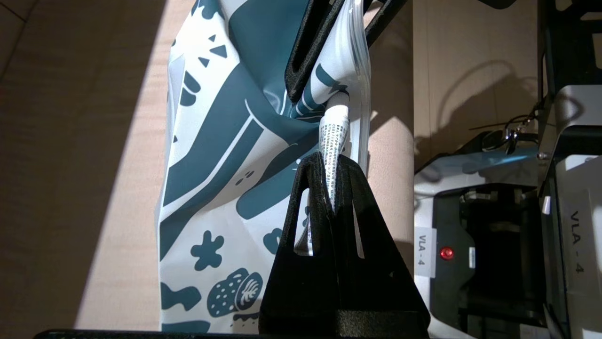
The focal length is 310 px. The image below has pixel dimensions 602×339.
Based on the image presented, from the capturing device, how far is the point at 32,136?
254mm

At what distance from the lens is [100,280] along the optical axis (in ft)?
0.675

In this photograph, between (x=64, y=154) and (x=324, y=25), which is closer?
(x=324, y=25)

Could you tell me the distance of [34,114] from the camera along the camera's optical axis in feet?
0.858

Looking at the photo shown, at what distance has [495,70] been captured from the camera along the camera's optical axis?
96.7 cm

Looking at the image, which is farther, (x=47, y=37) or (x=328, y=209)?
(x=47, y=37)

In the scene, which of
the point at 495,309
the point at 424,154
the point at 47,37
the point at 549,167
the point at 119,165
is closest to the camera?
the point at 119,165

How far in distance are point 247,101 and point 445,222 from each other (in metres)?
0.660

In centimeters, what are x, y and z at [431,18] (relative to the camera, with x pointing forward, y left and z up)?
(105.0, -44.7, 52.1)

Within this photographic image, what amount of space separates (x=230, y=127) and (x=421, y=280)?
1.986 ft

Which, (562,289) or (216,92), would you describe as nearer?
(216,92)

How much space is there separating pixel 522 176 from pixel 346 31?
2.325 feet

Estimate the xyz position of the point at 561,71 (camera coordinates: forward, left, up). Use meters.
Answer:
(0.364, -0.309, 0.118)

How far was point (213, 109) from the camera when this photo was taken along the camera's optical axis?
0.346 ft

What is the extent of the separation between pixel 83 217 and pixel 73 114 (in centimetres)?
9.3

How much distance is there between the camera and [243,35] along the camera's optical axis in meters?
0.127

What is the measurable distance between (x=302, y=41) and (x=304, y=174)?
55 millimetres

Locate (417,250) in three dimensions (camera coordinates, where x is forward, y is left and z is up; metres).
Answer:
(0.630, -0.238, -0.163)

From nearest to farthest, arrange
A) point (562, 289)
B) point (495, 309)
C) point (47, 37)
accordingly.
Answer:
point (47, 37)
point (562, 289)
point (495, 309)

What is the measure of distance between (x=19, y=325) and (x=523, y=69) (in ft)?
4.067

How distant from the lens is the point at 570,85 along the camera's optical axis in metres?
0.352

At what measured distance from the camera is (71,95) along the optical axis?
0.860 ft

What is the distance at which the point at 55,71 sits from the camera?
274 millimetres
